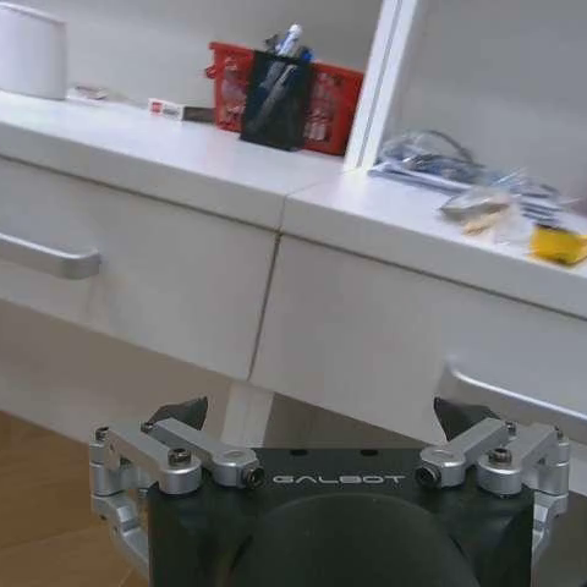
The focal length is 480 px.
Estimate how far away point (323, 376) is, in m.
0.350
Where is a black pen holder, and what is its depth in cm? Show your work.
Location: (281, 80)
Endpoints: (247, 96), (307, 107)
Size in the image = √((307 - 247)² + (107 - 96)²) = 61 px
True size ≈ 8.2 cm
Distance = focal length · true size / size in the image = 480 · 8.2 / 61 = 64.5 cm
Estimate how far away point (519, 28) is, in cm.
70.0
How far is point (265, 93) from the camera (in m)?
0.634
